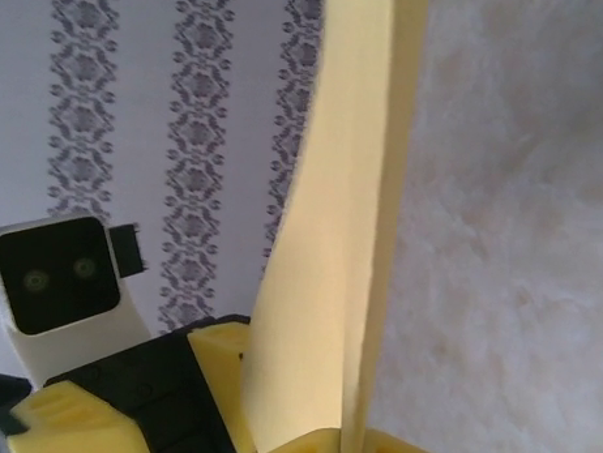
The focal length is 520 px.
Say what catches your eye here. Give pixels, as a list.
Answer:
- paper (338, 205)

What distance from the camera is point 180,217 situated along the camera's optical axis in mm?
690

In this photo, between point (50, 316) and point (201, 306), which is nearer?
point (50, 316)

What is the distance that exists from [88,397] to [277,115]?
571 millimetres

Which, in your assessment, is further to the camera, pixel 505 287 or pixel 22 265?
pixel 505 287

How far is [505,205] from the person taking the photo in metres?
0.35

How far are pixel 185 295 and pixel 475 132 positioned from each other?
0.45 meters

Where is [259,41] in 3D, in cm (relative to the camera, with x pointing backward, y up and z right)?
(-68.4, 23.7, -5.3)

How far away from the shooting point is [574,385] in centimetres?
27.4

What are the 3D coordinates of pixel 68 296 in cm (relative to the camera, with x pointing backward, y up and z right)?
(-21.3, -2.9, -9.3)

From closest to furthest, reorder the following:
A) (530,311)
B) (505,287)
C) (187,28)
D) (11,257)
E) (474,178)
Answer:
(11,257) → (530,311) → (505,287) → (474,178) → (187,28)

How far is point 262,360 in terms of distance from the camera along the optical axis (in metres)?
0.17

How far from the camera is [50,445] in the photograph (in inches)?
5.50

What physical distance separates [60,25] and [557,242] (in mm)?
601

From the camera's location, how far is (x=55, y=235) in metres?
0.21

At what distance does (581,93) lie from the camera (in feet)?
0.95

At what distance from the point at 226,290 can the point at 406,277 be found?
0.968ft

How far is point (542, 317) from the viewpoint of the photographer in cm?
30.6
